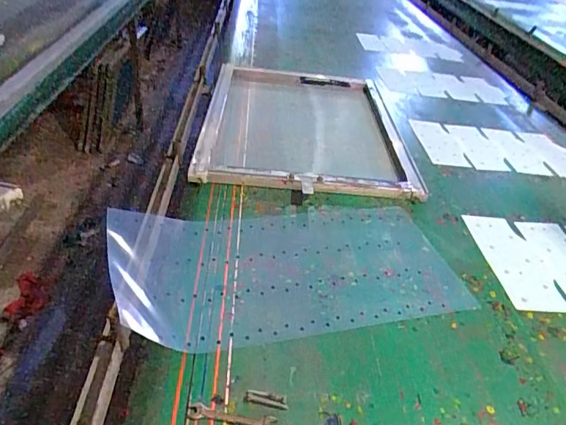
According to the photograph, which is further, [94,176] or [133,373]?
[94,176]

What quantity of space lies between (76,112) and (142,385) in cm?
218.2

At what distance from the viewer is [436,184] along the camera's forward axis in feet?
3.703

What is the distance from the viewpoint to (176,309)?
73.8cm

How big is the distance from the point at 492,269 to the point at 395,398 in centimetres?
37.1

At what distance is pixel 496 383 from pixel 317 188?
20.94 inches

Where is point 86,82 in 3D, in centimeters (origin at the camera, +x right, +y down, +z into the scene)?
(-100.6, -66.8, 249.4)

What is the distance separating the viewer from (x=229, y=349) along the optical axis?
2.292ft

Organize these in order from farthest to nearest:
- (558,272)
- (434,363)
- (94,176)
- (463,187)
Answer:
(94,176)
(463,187)
(558,272)
(434,363)

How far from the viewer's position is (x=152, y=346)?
662 millimetres

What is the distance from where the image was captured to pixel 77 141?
8.344 ft

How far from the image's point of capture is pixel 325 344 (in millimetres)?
726

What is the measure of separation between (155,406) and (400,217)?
61.7cm

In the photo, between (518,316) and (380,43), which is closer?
(518,316)

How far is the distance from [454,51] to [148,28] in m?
1.647

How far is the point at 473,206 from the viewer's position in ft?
3.469

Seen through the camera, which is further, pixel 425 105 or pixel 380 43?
pixel 380 43

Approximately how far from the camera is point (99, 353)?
0.672 metres

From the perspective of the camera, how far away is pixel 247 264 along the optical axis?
0.850 metres

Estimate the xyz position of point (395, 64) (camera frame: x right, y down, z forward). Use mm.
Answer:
(515, -681, 2155)

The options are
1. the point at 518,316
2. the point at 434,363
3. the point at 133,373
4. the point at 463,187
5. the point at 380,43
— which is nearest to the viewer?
the point at 133,373

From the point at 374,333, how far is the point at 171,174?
0.576 metres

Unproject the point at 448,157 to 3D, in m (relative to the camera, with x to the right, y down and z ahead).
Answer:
(0.459, -0.151, 1.293)
